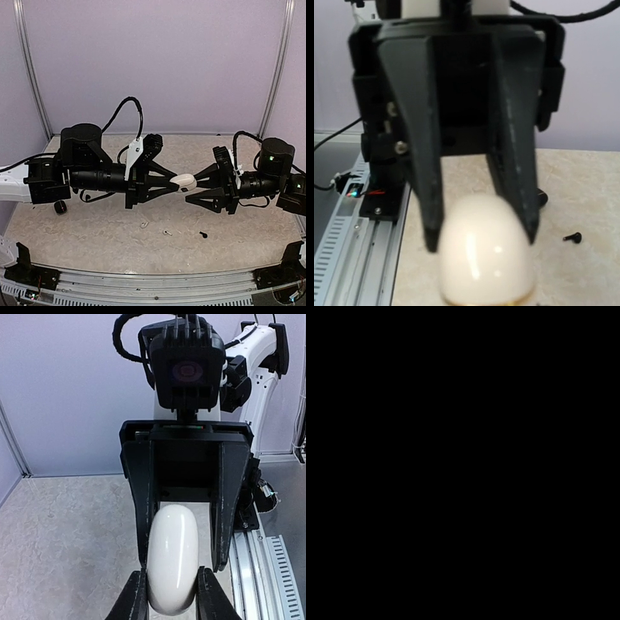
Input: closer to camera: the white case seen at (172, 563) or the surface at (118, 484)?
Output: white case seen at (172, 563)
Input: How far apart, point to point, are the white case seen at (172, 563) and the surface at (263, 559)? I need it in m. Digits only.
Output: 0.409
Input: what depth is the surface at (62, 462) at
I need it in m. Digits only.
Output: 0.800
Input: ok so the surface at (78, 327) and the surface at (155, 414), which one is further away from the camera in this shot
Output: surface at (78, 327)
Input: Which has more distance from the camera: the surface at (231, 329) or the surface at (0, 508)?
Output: surface at (0, 508)
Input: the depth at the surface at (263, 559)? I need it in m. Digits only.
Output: 0.395
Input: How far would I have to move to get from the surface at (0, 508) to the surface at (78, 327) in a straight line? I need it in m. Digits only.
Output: 0.623
